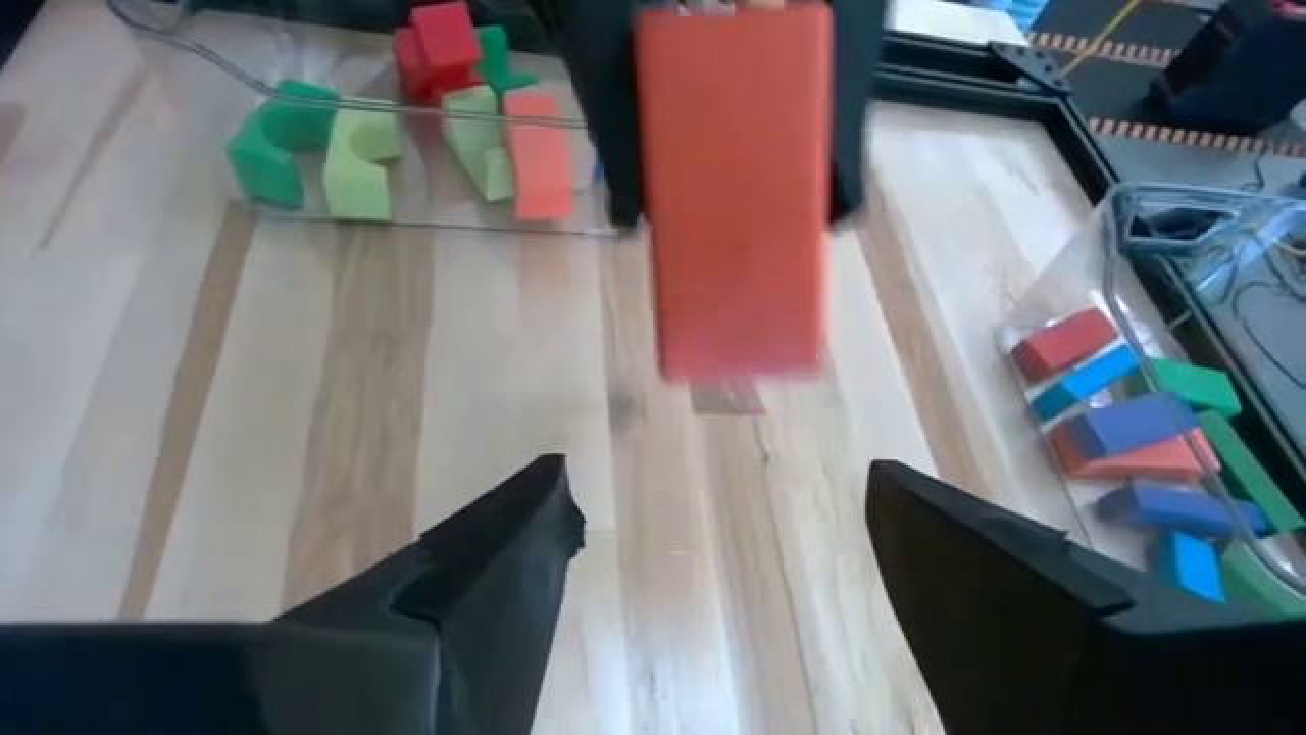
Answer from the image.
To guide a person at the camera from the red block at pixel x=1058, y=346 to the yellow-green block at pixel x=364, y=133, do I say go right or left? -> left
In a coordinate system for this image where y increases upward, would the red block at pixel x=1058, y=346 get a lower y value than the yellow-green block at pixel x=364, y=133? -> yes
When swapping the yellow-green block at pixel x=364, y=133 and the red block at pixel x=1058, y=346, which object travels toward the right of the frame: the yellow-green block at pixel x=364, y=133 or the red block at pixel x=1058, y=346? -> the yellow-green block
If the robot must leave behind whichever item appears nearer the bottom of the photo, which of the red block at pixel x=1058, y=346 or the yellow-green block at pixel x=364, y=133 does it take? -> the yellow-green block
